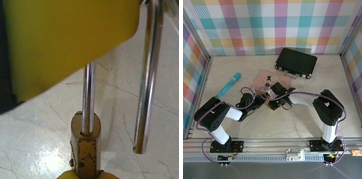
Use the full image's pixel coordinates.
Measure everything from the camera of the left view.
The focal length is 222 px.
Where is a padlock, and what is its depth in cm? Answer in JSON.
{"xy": [85, 151], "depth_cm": 8.9}
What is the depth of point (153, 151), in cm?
11.0
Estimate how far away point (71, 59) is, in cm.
3.8
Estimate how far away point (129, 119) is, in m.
0.11
